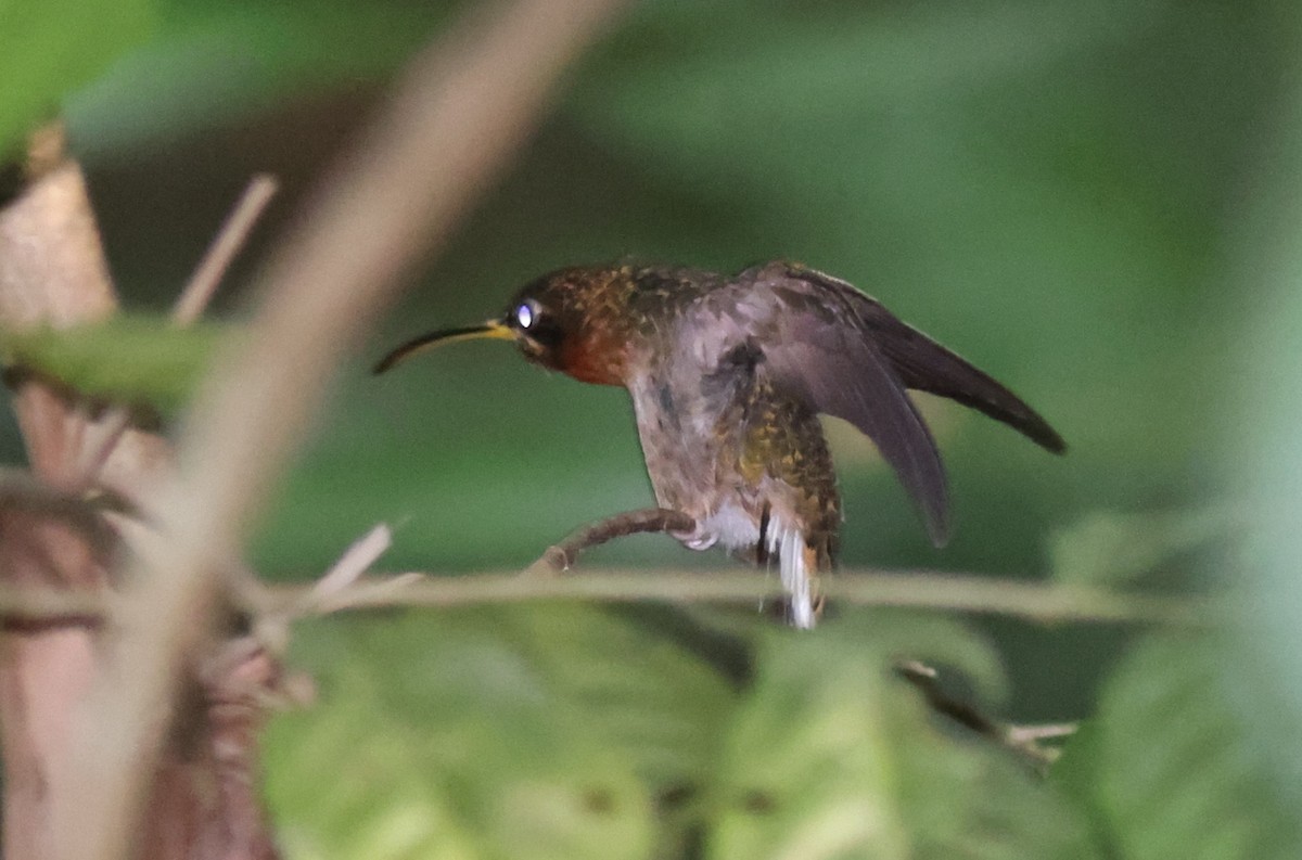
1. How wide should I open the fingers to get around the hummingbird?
47 mm or so.
